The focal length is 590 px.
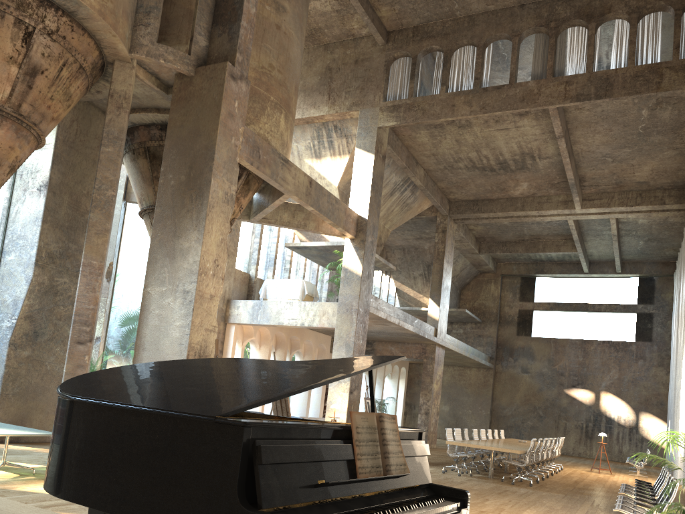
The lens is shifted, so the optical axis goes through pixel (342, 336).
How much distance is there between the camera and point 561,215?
21.2 m

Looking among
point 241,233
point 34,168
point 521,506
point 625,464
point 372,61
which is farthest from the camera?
point 241,233

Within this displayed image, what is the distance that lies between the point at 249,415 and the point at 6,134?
783 cm

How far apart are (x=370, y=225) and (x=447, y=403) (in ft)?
55.7

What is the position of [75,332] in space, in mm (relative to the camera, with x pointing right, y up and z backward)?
(-4028, 64, -8861)

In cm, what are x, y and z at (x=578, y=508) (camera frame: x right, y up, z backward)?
(404, -294, -1004)

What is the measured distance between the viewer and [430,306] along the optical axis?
873 inches

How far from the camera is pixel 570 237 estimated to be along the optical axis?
2512 cm

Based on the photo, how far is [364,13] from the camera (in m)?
14.9

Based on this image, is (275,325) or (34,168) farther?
(275,325)

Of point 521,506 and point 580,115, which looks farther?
point 580,115

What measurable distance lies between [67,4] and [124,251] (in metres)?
46.0

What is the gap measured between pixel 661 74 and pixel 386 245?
611 inches

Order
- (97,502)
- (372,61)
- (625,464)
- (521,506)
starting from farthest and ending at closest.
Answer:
(625,464)
(372,61)
(521,506)
(97,502)

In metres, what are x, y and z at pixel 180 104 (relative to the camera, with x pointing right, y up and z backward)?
(-2.65, 3.78, -9.60)

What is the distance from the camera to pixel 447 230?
73.5ft

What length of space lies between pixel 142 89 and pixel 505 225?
17539mm

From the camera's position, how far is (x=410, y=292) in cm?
2935

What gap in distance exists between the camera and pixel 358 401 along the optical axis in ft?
51.3

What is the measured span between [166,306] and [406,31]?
1125cm

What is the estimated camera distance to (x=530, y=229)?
81.1ft

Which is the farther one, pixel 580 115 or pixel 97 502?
pixel 580 115

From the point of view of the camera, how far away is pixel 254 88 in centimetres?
1170
